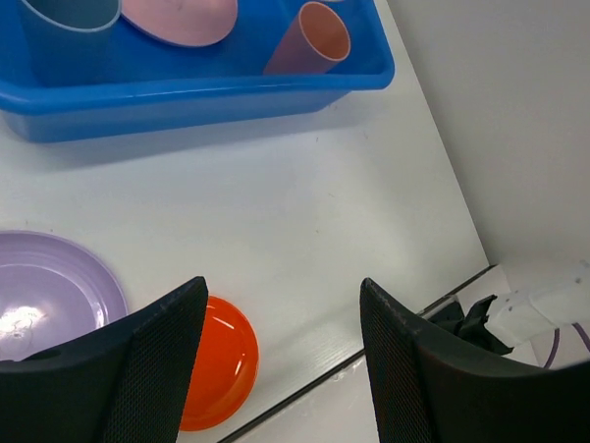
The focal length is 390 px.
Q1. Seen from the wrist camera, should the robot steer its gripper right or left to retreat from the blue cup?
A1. right

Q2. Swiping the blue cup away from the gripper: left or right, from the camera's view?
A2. left

